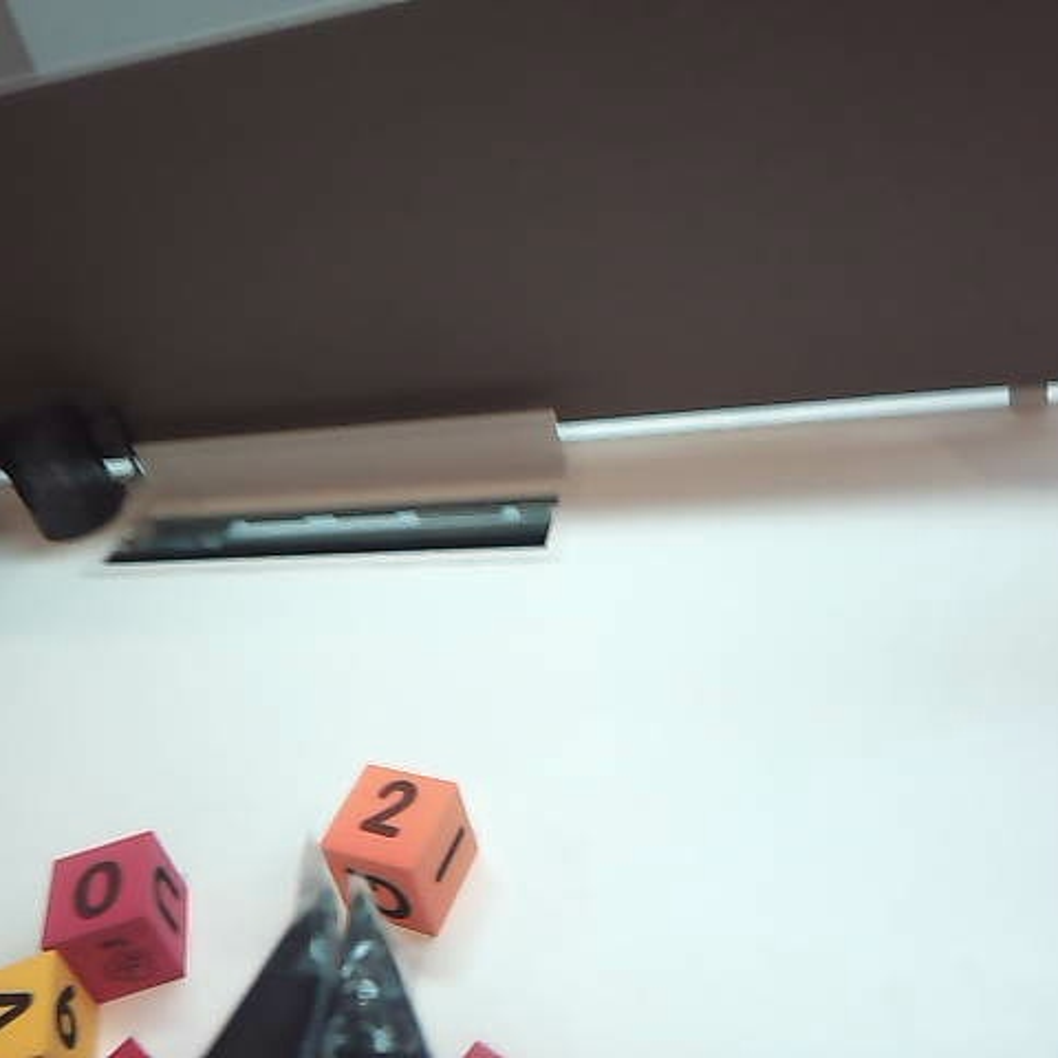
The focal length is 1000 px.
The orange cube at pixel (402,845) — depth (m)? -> about 0.454m
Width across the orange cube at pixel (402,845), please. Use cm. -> about 7.2cm
